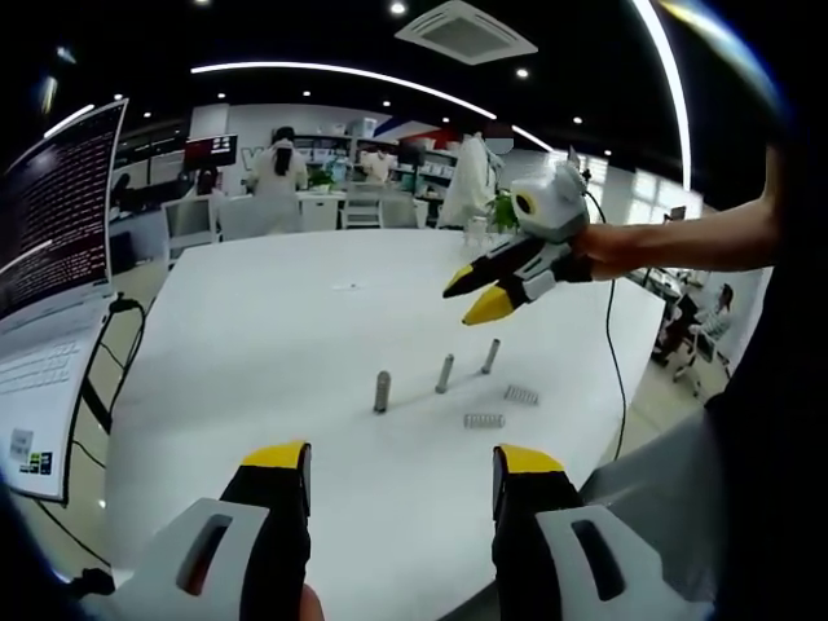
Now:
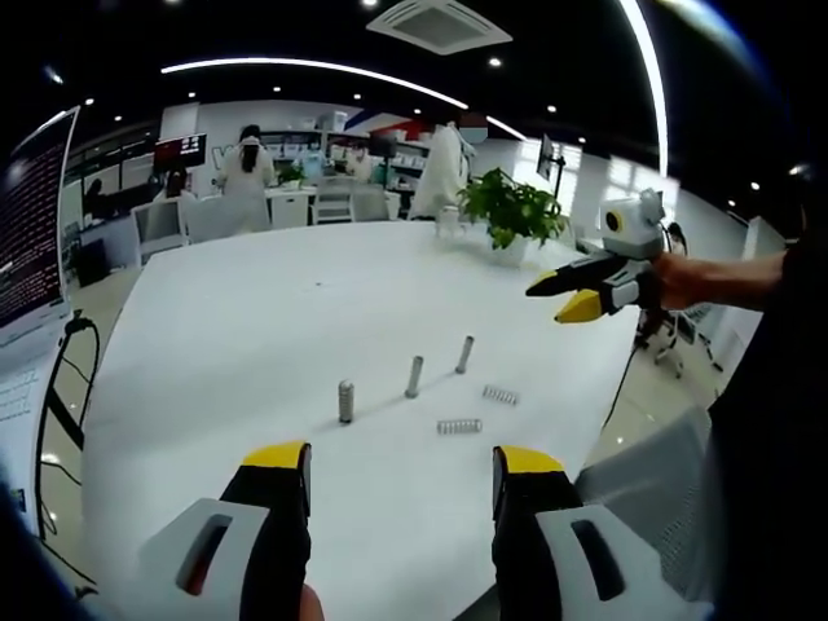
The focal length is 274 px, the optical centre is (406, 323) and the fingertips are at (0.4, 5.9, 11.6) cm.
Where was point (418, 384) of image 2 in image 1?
[448, 381]
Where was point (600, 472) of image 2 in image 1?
[608, 474]
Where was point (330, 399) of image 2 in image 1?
[364, 390]
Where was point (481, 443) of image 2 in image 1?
[500, 439]
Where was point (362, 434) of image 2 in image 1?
[395, 423]
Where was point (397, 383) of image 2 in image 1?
[428, 379]
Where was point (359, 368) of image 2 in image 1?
[390, 364]
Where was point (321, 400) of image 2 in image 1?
[353, 392]
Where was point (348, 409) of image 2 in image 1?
[384, 399]
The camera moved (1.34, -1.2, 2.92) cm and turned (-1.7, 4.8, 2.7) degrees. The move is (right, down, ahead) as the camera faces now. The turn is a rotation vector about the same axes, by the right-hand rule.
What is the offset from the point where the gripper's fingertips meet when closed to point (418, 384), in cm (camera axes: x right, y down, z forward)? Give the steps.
In image 1: (448, 381)
Lens distortion: small
Corrected for the turn = (448, 381) rotated by (1.7, -4.8, -2.7) degrees = (427, 371)
Shift in y = 371 − 384 = -13 px
Pixels from centre = 371 − 323 = 48 px
Depth = (focal length × move down − pixels from centre × move ahead) / shift = (274 × (-1.2) − 48 × 2.92) / (-13) = (-328.8 − 140.16) / (-13) = -468.96 / (-13) = 36.1 cm
Right of the camera ≈ 1.6 cm
Down from the camera ≈ 8.2 cm
From the fingertips = (right, down, depth) − fingertips = (1.6, 8.2, 36.1) − (0.4, 5.9, 11.6) = (1.2, 2.3, 24.5) cm
If I closed now, would that point be between the fingertips? no
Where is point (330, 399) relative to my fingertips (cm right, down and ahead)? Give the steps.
In image 1: (364, 390)
Lens distortion: too large to triangulate
Estimated depth ≈ 31.4 cm
Right of the camera ≈ -9.2 cm
Down from the camera ≈ 9.1 cm
From the fingertips = (right, down, depth) − fingertips = (-9.2, 9.1, 31.4) − (0.4, 5.9, 11.6) = (-9.6, 3.2, 19.8) cm
If I closed now, would that point be between the fingertips? no
